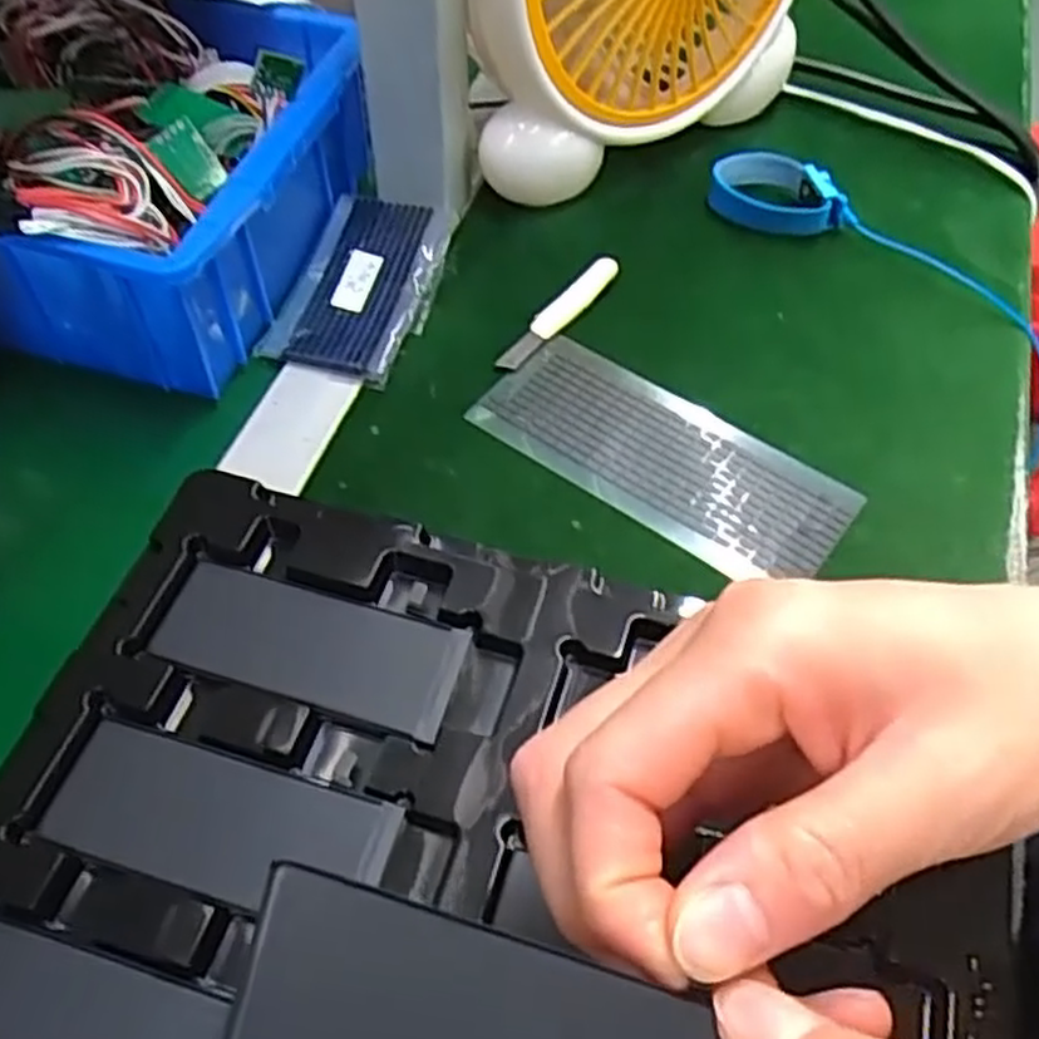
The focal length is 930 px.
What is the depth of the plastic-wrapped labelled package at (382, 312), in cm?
46.3
